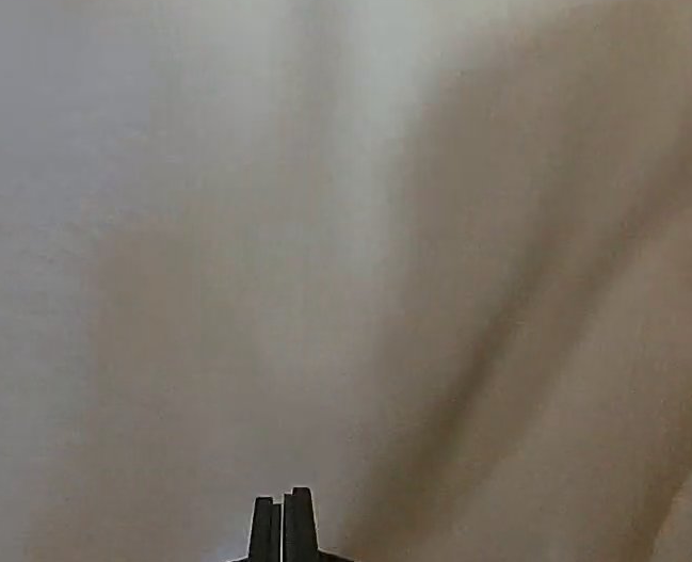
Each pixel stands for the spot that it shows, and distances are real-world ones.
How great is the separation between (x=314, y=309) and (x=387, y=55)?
0.075 m

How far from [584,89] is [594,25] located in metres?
0.029

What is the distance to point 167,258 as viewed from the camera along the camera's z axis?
0.495 ft

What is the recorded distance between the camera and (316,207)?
168 millimetres

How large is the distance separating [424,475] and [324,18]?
130 millimetres

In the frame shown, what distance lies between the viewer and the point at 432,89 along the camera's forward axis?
184 mm

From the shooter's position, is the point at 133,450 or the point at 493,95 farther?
the point at 493,95

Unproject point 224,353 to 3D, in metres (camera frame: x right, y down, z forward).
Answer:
(-0.029, 0.017, 0.156)

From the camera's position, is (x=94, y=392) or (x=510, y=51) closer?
(x=94, y=392)

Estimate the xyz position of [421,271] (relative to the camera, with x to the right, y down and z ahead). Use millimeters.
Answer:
(21, -3, 180)

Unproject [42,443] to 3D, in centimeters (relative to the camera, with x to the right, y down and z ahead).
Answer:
(-6.9, 3.6, 13.6)

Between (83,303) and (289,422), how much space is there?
0.059m

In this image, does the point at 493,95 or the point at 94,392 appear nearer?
the point at 94,392

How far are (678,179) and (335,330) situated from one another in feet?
0.498

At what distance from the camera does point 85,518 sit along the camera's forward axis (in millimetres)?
139

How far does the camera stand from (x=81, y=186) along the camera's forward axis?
142 millimetres

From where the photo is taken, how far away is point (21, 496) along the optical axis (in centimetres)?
13.2

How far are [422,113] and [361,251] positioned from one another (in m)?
0.045

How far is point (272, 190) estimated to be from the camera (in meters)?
0.163

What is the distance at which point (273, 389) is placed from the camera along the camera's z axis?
0.161 meters

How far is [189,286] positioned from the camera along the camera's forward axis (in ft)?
0.502
